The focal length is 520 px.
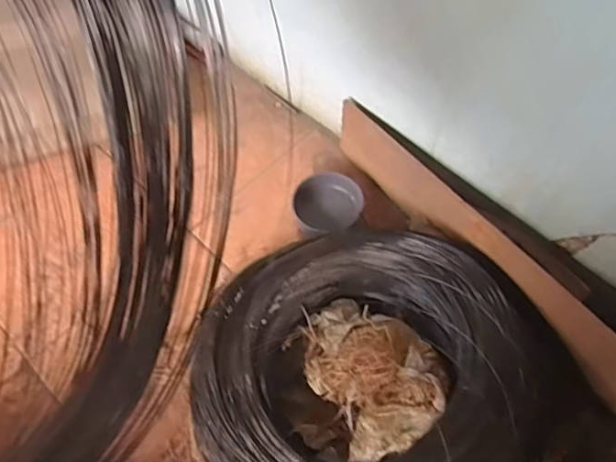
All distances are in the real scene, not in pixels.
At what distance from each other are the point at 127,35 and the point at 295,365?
52.5 centimetres

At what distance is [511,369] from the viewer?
528 mm

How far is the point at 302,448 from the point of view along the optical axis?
535 millimetres

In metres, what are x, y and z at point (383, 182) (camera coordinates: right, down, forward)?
(0.106, -0.067, 0.728)

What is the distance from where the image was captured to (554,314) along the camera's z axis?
57.7 cm

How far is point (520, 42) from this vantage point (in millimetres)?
496

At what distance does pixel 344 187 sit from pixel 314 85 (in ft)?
0.506

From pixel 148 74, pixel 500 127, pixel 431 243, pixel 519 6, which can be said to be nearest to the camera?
pixel 519 6

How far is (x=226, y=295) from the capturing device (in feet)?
1.953

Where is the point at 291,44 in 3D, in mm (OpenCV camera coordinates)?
(-24, -260, 728)

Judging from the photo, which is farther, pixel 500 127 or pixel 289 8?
pixel 289 8

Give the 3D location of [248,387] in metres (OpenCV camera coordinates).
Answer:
(-0.063, 0.168, 0.553)

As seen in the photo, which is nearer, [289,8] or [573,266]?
[573,266]

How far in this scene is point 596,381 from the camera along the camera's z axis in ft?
1.902

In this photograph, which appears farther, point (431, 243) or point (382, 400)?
point (431, 243)

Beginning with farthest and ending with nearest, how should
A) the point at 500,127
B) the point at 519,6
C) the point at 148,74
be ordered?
the point at 148,74 > the point at 500,127 > the point at 519,6

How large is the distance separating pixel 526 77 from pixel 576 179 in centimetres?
11.9

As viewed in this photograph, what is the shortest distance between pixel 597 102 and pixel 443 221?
23.1cm

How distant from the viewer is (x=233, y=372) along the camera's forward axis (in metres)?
0.558

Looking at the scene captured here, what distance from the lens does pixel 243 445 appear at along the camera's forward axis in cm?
50.6

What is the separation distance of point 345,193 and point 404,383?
281 millimetres

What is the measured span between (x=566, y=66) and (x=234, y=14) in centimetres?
47.9

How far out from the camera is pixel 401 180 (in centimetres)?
68.7
